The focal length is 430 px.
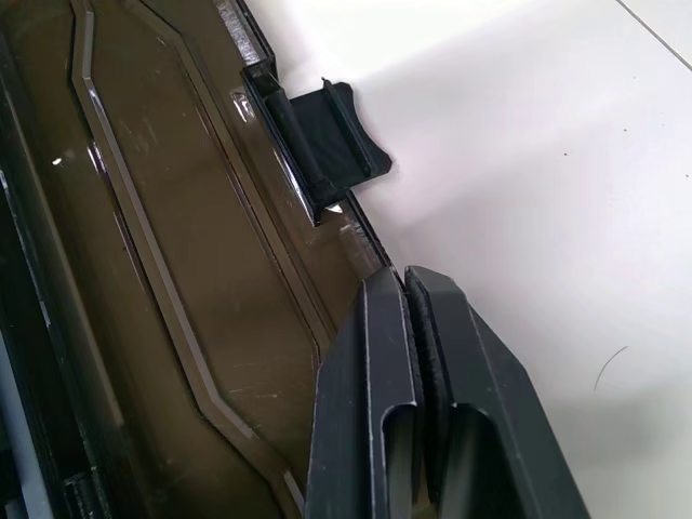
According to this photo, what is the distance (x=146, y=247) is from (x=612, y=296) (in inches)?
4.78

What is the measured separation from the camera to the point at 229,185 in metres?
0.116

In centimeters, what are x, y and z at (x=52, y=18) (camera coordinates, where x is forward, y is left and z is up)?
(13.6, 9.2, 7.7)

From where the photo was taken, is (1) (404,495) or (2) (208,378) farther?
(2) (208,378)

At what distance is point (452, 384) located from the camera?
6.1 cm

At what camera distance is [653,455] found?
0.096m

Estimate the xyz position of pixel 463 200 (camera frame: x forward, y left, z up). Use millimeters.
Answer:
(120, -35, 16)

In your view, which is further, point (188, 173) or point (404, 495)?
point (188, 173)

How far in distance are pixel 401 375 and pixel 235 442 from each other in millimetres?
52

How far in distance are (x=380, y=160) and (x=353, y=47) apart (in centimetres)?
4.3

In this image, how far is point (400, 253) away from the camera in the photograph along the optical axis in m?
0.114

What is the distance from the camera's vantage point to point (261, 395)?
0.323 ft

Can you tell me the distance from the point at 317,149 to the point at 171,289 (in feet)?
0.185

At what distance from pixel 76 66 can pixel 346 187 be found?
0.302 ft

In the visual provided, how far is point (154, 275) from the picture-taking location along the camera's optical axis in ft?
0.353

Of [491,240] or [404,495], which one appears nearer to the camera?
[404,495]

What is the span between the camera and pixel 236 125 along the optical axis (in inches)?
4.79

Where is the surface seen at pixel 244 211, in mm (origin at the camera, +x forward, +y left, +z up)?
(113, 25, 13)

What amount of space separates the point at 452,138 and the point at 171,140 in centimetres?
8.1

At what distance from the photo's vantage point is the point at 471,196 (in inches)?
4.73

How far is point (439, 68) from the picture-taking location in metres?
0.134
